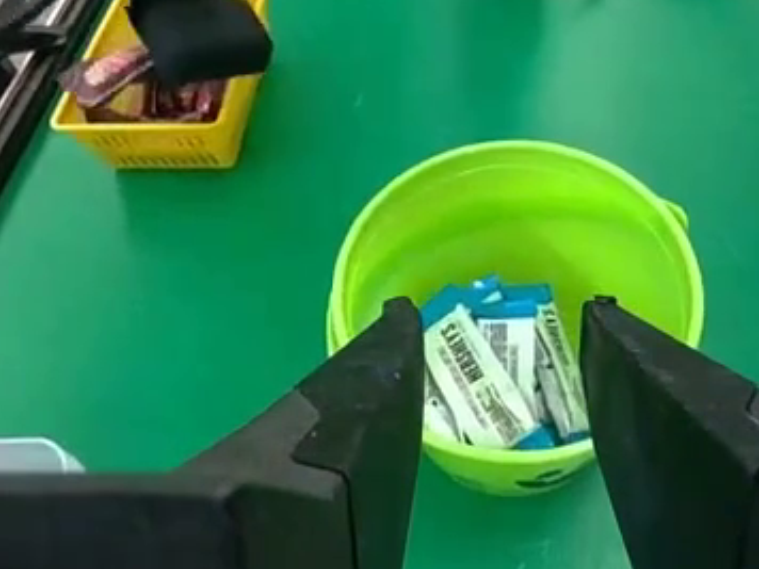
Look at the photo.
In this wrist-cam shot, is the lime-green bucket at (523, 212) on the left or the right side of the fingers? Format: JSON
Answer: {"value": "right"}
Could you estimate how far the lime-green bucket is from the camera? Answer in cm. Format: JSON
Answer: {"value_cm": 35.2}
